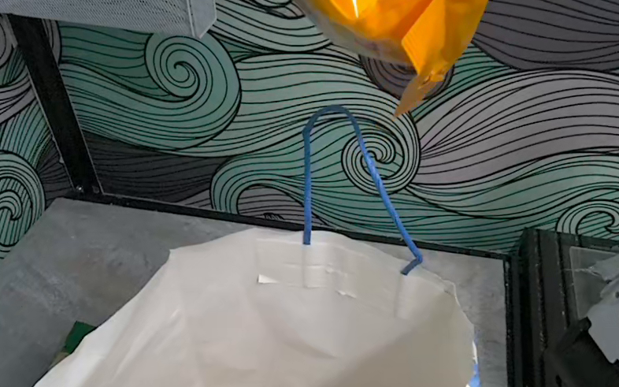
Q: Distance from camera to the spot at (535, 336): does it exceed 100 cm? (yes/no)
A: No
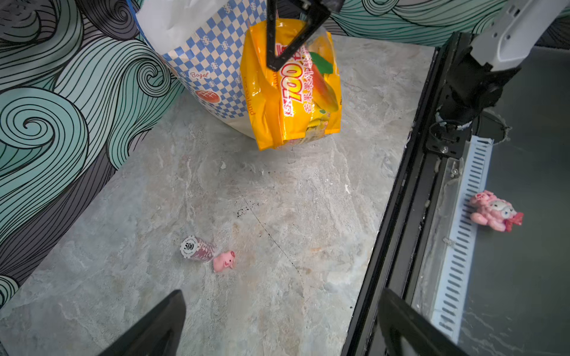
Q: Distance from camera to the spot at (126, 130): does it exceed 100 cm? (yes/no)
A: No
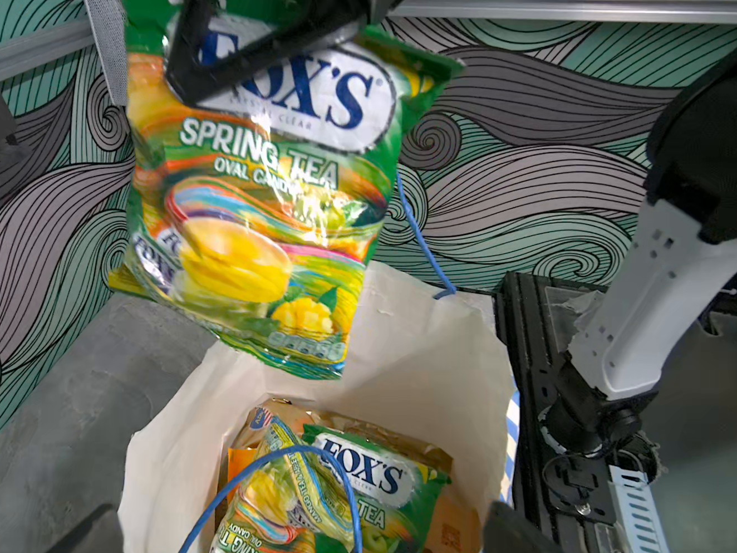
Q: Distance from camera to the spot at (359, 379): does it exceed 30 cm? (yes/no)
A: Yes
